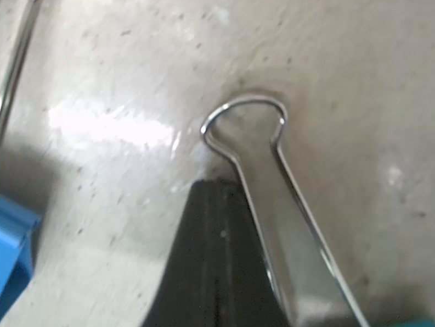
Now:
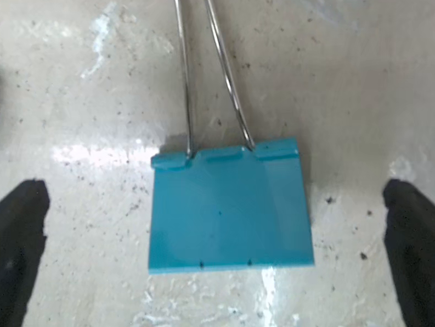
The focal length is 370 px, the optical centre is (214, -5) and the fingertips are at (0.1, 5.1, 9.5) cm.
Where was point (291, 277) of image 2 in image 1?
out of view
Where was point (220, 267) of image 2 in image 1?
out of view
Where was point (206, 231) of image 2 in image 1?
out of view
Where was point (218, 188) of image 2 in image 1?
out of view
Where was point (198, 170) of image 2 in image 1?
out of view
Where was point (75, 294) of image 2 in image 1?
out of view
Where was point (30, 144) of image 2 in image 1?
[92, 262]
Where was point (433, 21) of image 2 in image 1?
out of view
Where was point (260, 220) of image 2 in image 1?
out of view
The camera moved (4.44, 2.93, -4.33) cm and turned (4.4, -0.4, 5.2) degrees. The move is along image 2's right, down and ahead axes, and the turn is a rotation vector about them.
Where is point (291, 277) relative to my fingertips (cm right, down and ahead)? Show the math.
Same point in image 1: out of view, so can't triangulate
Estimated depth: about 13.1 cm
Right of the camera: about 2.7 cm
Down from the camera: about 9.3 cm
Offset = (right, down, depth) - fingertips = (2.7, 9.3, 13.1) - (0.1, 5.1, 9.5) = (2.6, 4.2, 3.6) cm
Would the fingertips close on that exact spot? no
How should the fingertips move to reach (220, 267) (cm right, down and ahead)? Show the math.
Same point in image 1: out of view, so can't triangulate
Estimated depth: about 11.0 cm
Right of the camera: about 0.2 cm
Down from the camera: about 7.5 cm
Offset = (right, down, depth) - fingertips = (0.2, 7.5, 11.0) - (0.1, 5.1, 9.5) = (0.1, 2.4, 1.5) cm
Would the fingertips close on that exact spot? no
